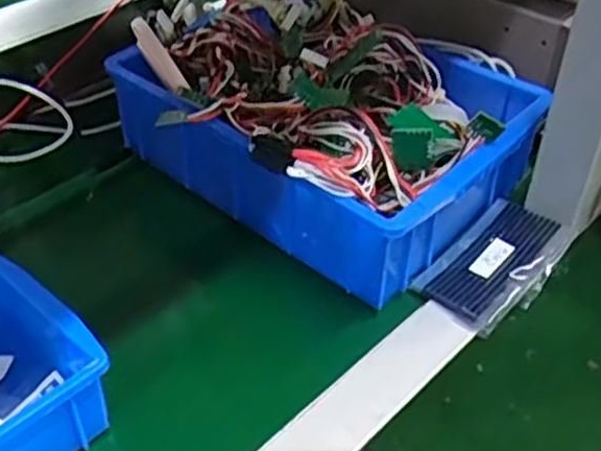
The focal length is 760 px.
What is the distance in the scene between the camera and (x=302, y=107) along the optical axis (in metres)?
0.536

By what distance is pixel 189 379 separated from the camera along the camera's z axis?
0.690 meters

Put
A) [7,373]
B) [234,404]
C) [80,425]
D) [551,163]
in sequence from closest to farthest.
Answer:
[80,425]
[7,373]
[551,163]
[234,404]

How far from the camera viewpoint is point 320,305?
1.923 ft

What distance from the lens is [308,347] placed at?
2.009 feet

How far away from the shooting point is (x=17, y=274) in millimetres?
456

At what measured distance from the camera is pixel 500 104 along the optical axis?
590 mm

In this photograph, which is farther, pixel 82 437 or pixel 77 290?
pixel 77 290

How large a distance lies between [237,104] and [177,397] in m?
0.303

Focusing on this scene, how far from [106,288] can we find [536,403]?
0.402 metres

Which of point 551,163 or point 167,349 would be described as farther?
point 167,349

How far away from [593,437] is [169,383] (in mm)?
389

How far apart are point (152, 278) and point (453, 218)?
279mm

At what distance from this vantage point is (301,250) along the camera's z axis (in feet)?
1.768

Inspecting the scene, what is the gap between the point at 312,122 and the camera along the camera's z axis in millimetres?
530

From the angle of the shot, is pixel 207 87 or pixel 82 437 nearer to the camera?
pixel 82 437

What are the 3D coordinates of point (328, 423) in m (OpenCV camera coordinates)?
(0.016, 0.116, 0.449)

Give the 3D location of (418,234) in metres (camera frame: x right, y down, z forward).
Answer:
(0.080, 0.006, 0.516)

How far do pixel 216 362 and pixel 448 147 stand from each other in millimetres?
294

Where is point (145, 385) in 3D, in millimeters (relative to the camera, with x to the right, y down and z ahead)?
(-145, 150, 714)

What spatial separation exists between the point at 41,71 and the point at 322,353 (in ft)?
1.039

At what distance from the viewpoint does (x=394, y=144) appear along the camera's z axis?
1.673ft

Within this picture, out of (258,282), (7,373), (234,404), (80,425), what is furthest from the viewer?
(234,404)
